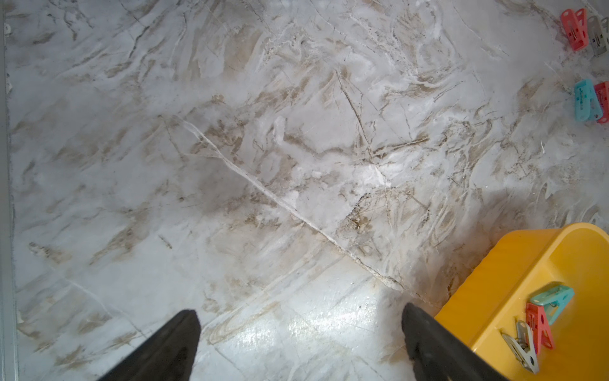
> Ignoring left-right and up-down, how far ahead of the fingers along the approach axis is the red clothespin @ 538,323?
10.5 cm.
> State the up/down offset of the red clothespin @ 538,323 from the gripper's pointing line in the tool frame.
Down by 15.5 cm.
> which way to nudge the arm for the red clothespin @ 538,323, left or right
Right.
